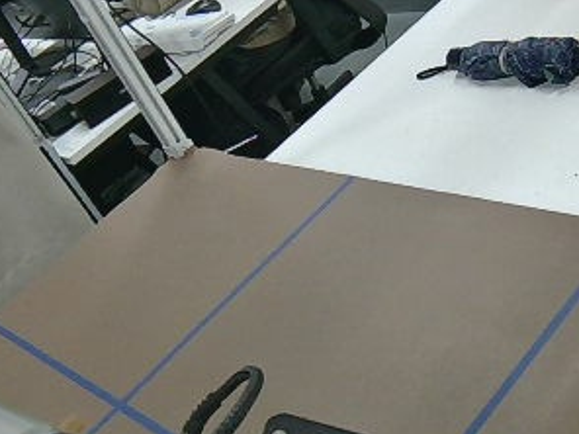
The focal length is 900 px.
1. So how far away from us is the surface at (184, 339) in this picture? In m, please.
1.04
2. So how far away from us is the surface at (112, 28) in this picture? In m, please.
1.33
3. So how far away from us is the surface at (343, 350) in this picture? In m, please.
0.89
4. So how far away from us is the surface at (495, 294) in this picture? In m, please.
0.85
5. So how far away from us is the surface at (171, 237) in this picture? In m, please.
1.24
